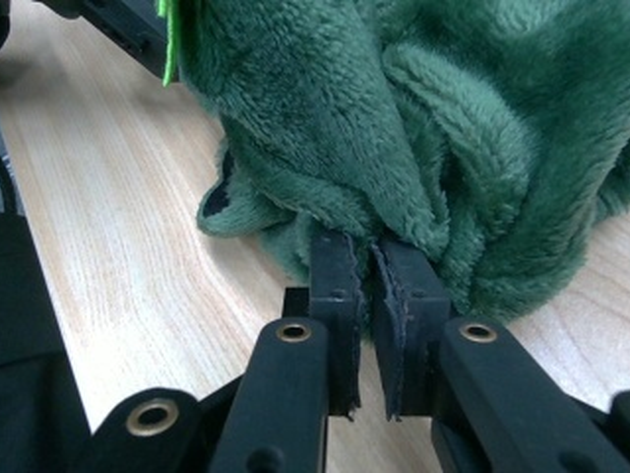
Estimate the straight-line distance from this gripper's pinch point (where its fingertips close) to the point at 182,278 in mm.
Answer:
69

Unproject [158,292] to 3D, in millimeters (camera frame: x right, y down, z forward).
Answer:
(-54, 20, 150)

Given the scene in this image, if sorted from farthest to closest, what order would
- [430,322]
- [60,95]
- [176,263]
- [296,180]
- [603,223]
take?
[60,95]
[176,263]
[603,223]
[296,180]
[430,322]

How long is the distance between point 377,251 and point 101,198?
13.5 cm

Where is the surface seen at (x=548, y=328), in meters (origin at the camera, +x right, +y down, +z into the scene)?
(0.063, 0.025, 0.114)

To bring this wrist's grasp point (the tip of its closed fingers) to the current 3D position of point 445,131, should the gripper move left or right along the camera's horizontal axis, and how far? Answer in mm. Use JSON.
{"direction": "right", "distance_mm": 20}

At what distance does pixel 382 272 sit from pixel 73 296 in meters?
0.12

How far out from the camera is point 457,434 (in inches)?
2.56

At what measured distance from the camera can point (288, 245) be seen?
124 millimetres

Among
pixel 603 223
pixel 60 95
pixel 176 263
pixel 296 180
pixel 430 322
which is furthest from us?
pixel 60 95

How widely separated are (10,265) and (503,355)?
0.645 ft

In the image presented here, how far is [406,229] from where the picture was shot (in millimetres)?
90

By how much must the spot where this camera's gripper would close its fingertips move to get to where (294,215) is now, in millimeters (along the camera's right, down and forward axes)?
(-17, -12, 11)

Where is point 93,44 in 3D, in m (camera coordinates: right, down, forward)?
(-0.124, -0.107, 0.239)

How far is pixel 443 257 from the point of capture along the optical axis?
92 millimetres

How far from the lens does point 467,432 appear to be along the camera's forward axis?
0.203ft

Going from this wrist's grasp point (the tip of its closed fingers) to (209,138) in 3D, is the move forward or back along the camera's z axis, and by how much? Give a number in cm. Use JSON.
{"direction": "forward", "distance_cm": 6.8}

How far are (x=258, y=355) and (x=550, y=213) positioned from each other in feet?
0.24

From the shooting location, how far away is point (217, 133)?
0.594 feet

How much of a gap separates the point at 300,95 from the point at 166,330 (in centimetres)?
9.4

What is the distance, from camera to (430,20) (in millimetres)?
102

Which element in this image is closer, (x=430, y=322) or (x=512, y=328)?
(x=430, y=322)

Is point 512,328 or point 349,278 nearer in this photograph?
point 349,278

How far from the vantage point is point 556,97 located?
0.09m

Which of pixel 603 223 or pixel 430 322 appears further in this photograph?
pixel 603 223

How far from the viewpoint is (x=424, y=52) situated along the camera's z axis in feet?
0.34

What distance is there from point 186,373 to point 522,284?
0.327ft
